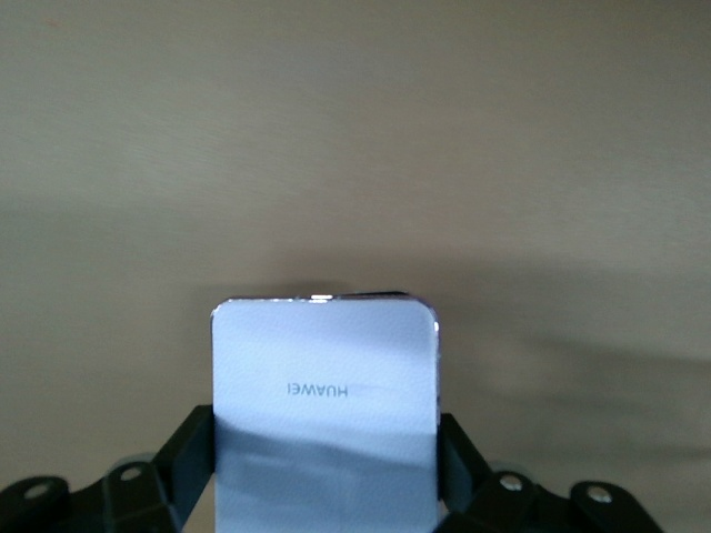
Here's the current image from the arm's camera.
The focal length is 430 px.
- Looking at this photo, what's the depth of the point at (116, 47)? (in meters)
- approximately 0.17m
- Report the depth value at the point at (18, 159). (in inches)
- approximately 7in
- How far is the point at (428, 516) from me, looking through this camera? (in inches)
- approximately 5in
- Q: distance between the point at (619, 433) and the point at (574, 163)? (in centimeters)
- approximately 12cm
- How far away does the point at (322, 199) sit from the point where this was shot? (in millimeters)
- approximately 177mm
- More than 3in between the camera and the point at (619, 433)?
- yes
